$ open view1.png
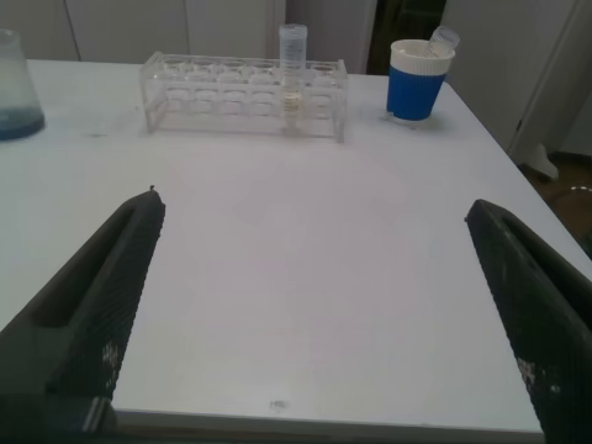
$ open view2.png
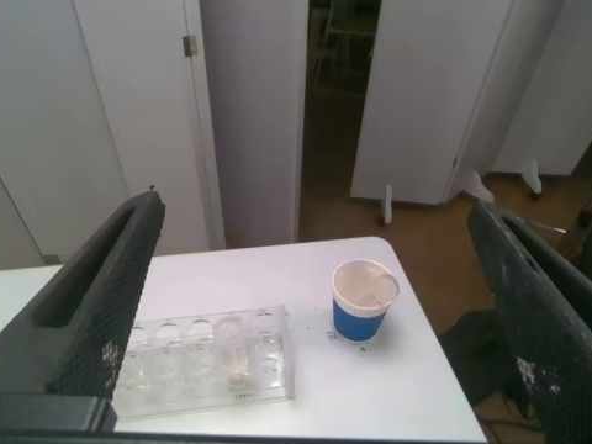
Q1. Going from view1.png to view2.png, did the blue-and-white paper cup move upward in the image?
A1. no

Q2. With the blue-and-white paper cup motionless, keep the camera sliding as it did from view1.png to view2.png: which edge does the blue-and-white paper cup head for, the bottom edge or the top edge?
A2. the bottom edge

